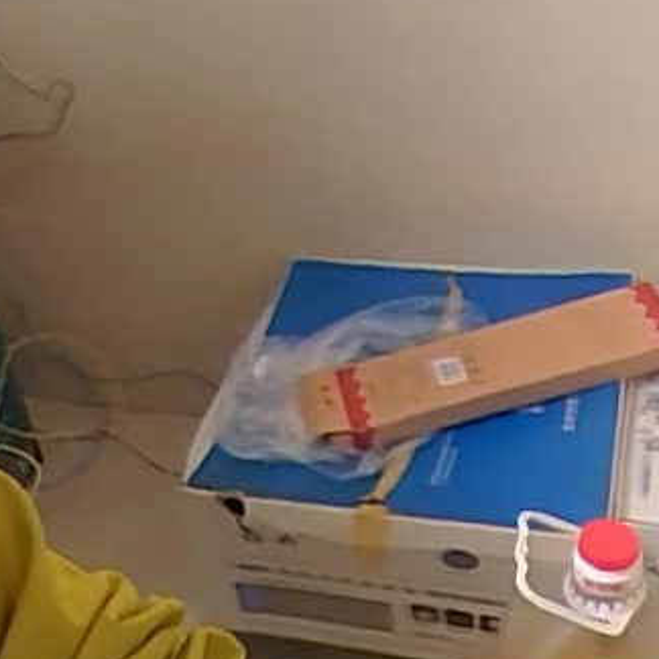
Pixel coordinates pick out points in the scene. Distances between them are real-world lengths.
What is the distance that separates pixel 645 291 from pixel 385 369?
25.7 cm

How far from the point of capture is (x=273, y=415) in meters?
1.047

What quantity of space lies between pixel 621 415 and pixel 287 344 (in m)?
0.324

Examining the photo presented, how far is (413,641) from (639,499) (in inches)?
9.95

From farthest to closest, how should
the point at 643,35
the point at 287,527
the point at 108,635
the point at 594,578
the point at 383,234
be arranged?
the point at 383,234, the point at 643,35, the point at 287,527, the point at 594,578, the point at 108,635

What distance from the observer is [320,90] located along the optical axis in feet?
4.022

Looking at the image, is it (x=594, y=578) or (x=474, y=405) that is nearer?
(x=594, y=578)

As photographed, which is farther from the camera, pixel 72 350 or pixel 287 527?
pixel 72 350

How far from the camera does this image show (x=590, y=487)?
96.1 centimetres

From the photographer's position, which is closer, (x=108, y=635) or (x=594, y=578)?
(x=108, y=635)

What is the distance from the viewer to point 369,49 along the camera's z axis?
116.7 cm

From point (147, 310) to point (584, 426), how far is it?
2.019ft

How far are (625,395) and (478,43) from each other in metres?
0.361

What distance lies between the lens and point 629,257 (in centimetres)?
122.0

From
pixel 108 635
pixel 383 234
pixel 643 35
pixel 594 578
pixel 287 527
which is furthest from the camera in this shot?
pixel 383 234

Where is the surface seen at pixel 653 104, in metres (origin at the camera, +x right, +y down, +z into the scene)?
(0.316, -0.219, 1.134)

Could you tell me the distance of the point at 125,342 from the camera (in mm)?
1422

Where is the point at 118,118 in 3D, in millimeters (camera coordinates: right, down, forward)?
(-251, -251, 1391)

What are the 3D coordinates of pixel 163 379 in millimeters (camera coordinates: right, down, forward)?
(-202, 61, 1409)

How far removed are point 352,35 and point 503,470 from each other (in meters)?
0.466

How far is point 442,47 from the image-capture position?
1128 mm

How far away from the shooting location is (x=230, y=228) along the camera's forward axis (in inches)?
54.02

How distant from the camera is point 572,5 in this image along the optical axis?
3.459ft
